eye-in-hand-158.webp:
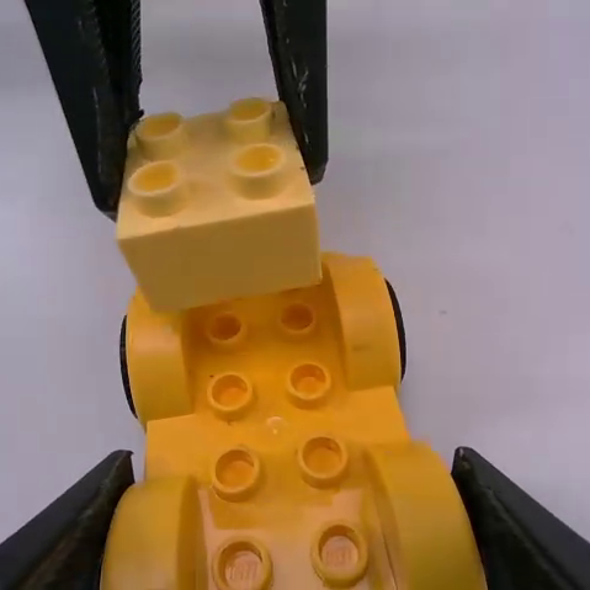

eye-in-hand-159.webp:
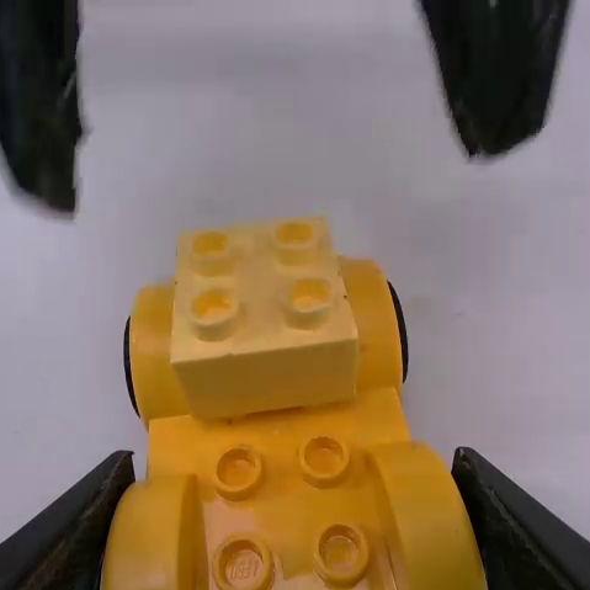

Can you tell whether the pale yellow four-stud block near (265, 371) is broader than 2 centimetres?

Yes

